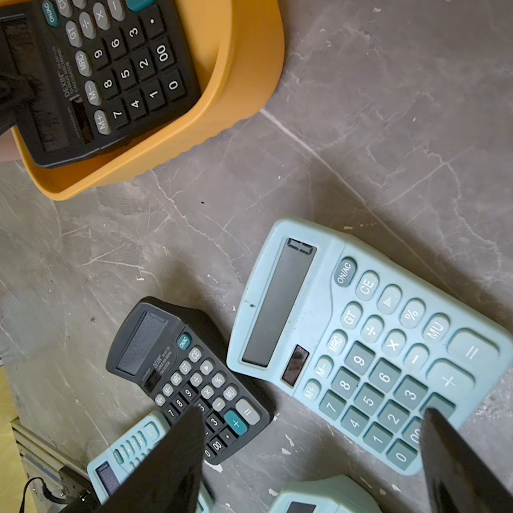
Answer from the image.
For the longest reach from an image edge to the black calculator seen at <96, 44>, should the arm enter from the left or right edge?

right

Turned upside down by a half turn, would the image show the black calculator seen at <96, 44> in its right half?

yes

If a pan meant to centre the pale blue calculator seen at <366, 343> went the right way but far too far, which edge of the view would the pale blue calculator seen at <366, 343> drift toward, left or right?

left

If you stood in front of the camera, facing it, which way, right or left, would you turn your head to look straight at the pale blue calculator seen at <366, 343>?

left

